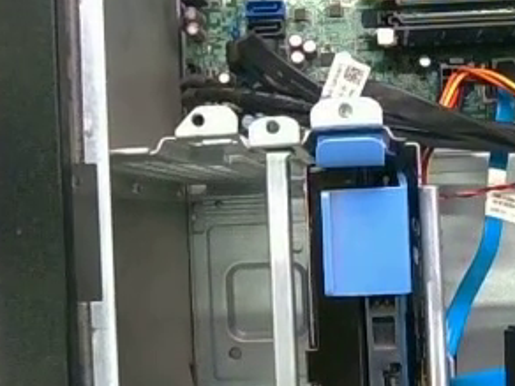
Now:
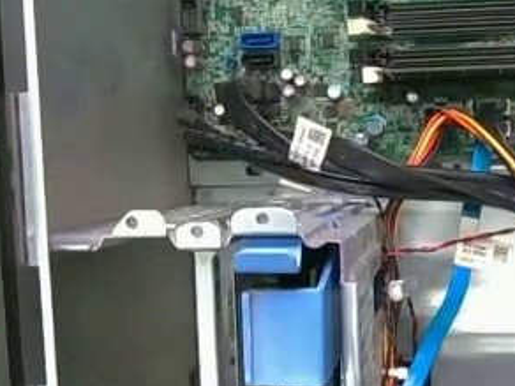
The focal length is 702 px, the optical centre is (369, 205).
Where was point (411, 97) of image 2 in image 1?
[424, 62]
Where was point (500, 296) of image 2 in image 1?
[511, 270]
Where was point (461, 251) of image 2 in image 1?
[491, 201]
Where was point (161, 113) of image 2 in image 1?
[166, 76]
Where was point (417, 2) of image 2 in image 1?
out of view
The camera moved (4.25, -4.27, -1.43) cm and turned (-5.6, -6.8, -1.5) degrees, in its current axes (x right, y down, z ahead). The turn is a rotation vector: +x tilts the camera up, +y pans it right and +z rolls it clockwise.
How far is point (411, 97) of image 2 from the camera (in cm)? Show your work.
Same point in image 1: (424, 62)
Lens distortion: small
Corrected for the turn = (424, 62) rotated by (5.6, 6.8, 1.5) degrees = (516, -12)
Shift in y = -12 - 97 = -109 px
Pixels from centre = -12 - 205 = -217 px
Depth = (focal length * move down - pixels from centre * move ahead) / shift = (702 * (-4.27) - (-217) * (-1.43)) / (-109) = (-2997.54 - 310.31) / (-109) = -3307.85 / (-109) = 30.3 cm
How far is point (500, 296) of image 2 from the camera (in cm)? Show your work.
Same point in image 1: (511, 270)
Lens distortion: small
Corrected for the turn = (511, 270) rotated by (5.6, 6.8, 1.5) degrees = (599, 207)
Shift in x = 599 - 500 = 99 px
Pixels from centre = 599 - 369 = 230 px
Depth = (focal length * move right - pixels from centre * move ahead) / shift = (702 * 4.25 - 230 * (-1.43)) / 99 = (2983.5 - (-328.9)) / 99 = 3312.4 / 99 = 33.5 cm
